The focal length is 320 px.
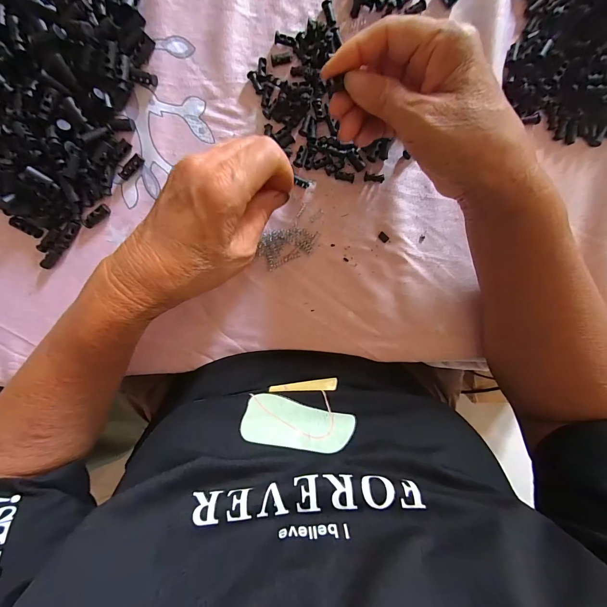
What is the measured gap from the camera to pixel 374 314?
0.289 metres

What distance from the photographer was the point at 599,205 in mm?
268

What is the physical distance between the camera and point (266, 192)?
22.7cm

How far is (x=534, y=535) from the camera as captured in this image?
0.570 ft

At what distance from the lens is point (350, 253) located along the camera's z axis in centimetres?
28.2

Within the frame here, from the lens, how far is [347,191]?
0.901ft

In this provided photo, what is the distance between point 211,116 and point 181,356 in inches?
8.35

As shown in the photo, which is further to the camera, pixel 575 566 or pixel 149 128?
pixel 149 128

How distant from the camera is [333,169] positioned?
0.268 metres

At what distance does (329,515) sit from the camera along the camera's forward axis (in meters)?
0.174

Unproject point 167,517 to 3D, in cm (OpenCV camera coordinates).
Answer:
(-7.4, 11.6, 17.1)

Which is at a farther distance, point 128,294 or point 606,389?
point 606,389

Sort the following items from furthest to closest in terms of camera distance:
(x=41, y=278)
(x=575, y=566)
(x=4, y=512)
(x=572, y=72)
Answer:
(x=41, y=278) > (x=572, y=72) > (x=4, y=512) > (x=575, y=566)

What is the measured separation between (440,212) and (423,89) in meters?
0.108

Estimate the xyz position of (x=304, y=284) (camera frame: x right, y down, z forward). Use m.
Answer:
(0.001, -0.017, 0.286)

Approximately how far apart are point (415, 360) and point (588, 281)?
13.7 centimetres

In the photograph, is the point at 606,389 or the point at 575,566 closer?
the point at 575,566

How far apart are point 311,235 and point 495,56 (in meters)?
0.202

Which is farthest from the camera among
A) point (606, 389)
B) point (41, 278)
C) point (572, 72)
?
point (41, 278)

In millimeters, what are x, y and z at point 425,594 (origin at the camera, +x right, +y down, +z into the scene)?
(55, 130, 141)

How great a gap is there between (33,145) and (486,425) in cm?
69.6

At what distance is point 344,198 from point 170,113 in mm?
164

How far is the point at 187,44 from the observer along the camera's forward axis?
25.9 centimetres
